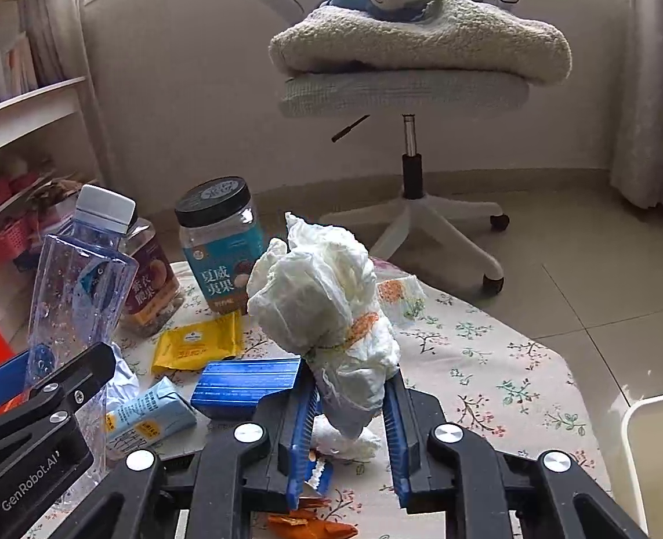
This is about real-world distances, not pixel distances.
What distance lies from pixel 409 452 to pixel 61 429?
0.324 ft

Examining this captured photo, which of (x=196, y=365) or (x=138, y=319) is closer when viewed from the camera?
(x=196, y=365)

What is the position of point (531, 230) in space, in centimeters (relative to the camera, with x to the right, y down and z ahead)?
(62.4, -12.8, 99.4)

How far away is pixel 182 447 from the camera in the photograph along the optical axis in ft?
0.980

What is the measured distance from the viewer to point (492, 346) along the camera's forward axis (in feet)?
1.179

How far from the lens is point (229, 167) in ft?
4.149

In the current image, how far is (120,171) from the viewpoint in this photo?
118.0 centimetres

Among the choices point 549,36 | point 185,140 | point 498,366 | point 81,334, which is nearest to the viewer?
point 81,334

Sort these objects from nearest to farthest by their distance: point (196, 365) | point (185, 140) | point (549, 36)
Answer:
point (196, 365) → point (549, 36) → point (185, 140)

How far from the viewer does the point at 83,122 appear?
1011 millimetres

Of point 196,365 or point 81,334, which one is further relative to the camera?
point 196,365

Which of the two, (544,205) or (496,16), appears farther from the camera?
(544,205)

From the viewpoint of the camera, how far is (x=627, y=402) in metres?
0.471

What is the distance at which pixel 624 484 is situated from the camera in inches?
7.29

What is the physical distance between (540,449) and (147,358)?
45.1 cm

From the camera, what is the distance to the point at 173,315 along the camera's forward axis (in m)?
0.476

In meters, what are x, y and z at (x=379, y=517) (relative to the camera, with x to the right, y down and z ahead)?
(0.034, 0.190, 0.224)

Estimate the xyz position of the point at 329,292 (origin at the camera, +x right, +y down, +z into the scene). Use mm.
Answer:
(-1, 6, 97)

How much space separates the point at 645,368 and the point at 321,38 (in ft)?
2.990

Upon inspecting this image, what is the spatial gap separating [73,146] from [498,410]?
4.986ft

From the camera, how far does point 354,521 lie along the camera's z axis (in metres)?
0.225

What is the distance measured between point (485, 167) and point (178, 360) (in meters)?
1.247

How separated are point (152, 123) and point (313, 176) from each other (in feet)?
2.153
